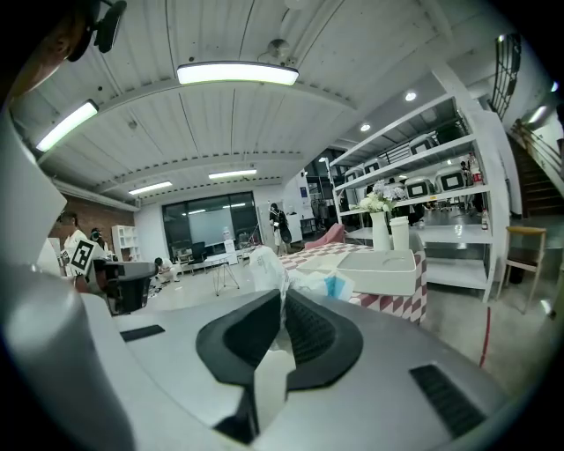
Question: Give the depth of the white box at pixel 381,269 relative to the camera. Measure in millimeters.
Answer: 335mm.

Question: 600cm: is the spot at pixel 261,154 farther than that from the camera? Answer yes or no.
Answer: No.

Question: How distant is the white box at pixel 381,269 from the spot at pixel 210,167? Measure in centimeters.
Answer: 418.8cm.

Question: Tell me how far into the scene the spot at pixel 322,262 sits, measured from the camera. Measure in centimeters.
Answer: 63.2cm.

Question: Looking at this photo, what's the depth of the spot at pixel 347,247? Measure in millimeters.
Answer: 950mm.

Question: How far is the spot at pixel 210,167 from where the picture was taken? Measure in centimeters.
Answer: 332.3cm.

